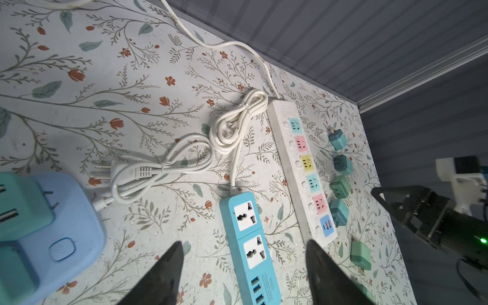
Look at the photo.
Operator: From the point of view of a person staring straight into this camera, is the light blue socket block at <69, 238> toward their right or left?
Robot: right
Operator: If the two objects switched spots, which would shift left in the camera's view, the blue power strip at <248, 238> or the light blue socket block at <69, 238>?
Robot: the blue power strip
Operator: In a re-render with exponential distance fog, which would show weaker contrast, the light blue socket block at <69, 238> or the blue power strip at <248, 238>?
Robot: the blue power strip
